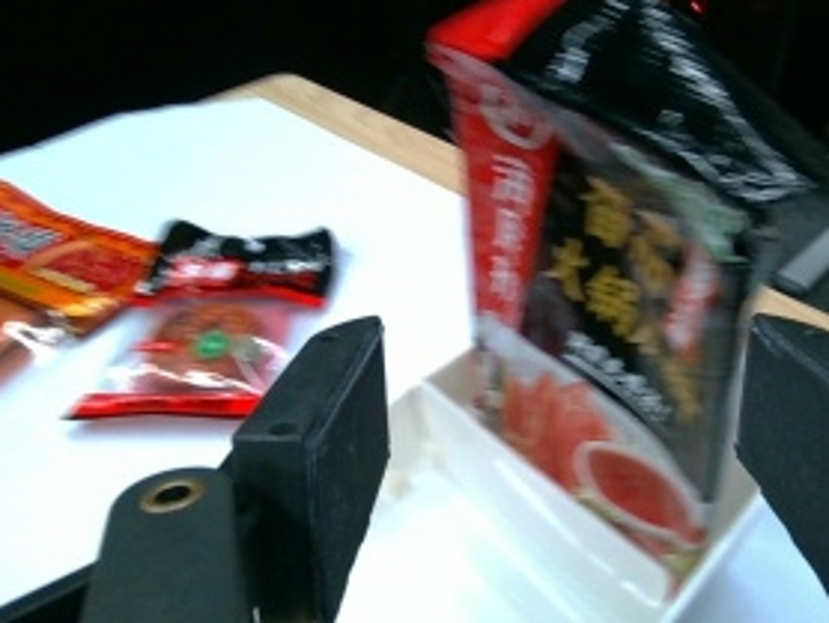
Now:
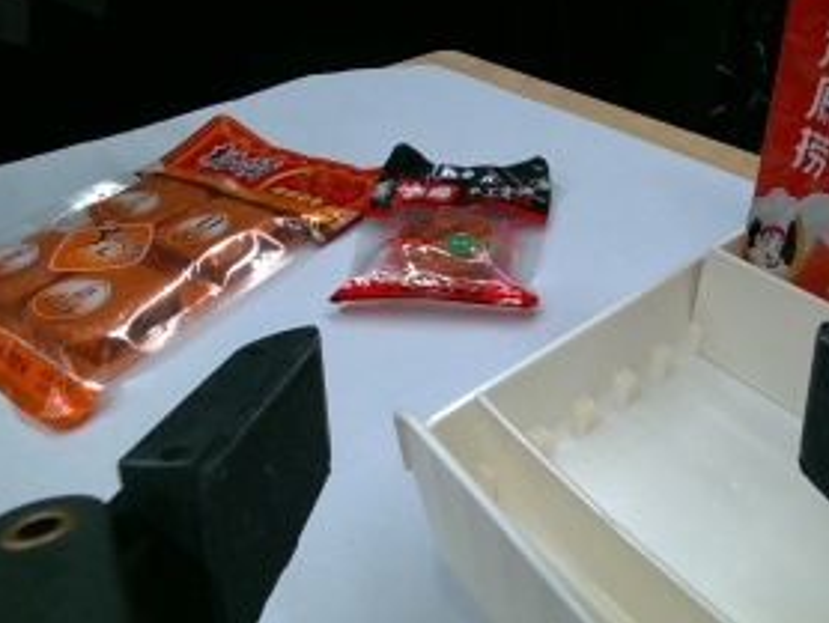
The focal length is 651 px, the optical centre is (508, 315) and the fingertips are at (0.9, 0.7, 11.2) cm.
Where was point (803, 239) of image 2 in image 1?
[506, 371]
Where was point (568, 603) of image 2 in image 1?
out of view
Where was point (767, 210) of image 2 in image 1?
[482, 330]
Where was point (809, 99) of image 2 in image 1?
[492, 228]
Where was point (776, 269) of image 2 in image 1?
[488, 398]
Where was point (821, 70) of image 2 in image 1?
[495, 201]
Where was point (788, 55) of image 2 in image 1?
[471, 178]
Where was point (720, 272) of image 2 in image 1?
[432, 404]
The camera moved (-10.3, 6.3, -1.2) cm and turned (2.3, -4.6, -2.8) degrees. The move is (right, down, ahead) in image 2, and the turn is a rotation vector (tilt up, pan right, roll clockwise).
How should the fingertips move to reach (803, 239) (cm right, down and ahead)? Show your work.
Same point in image 1: (506, 371)
Lens distortion: small
Without the rotation = (506, 371) rotated by (-2.3, 4.6, 2.8) degrees = (555, 399)
Parallax in x = 555 - 803 = -248 px
Pixels from centre = 555 - 508 = 47 px
Depth = (focal length × move right - pixels from centre × move ahead) / parallax = (651 × (-10.3) - 47 × (-1.2)) / (-248) = (-6705.3 - (-56.4)) / (-248) = -6648.9 / (-248) = 26.8 cm
Right of the camera = (x - centre x) × depth / focal length = (803 - 508) × 26.8 / 651 = 12.1 cm
Down from the camera = (y - centre y) × depth / focal length = (239 - 315) × 26.8 / 651 = -3.1 cm
From the fingertips = (right, down, depth) - fingertips = (12.1, -3.1, 26.8) - (0.9, 0.7, 11.2) = (11.2, -3.8, 15.6) cm
Would the fingertips close on that exact spot? no
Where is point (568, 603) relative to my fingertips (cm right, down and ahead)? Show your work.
Same point in image 1: out of view, so can't triangulate
Depth ≈ 13.6 cm
Right of the camera = (x - centre x) × depth / focal length = (568 - 508) × 13.6 / 651 = 1.3 cm
Down from the camera = (y - centre y) × depth / focal length = (603 - 315) × 13.6 / 651 = 6.0 cm
From the fingertips = (right, down, depth) - fingertips = (1.3, 6.0, 13.6) - (0.9, 0.7, 11.2) = (0.4, 5.3, 2.4) cm
Would the fingertips close on that exact spot? no
